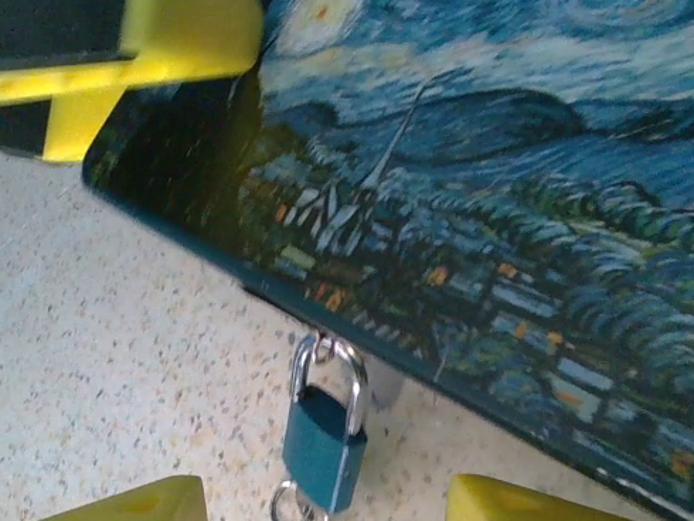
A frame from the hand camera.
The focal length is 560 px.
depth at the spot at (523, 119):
8.9 cm
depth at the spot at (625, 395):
6.8 cm
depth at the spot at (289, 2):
13.0 cm
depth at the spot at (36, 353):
26.0 cm
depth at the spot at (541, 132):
8.7 cm
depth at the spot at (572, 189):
8.1 cm
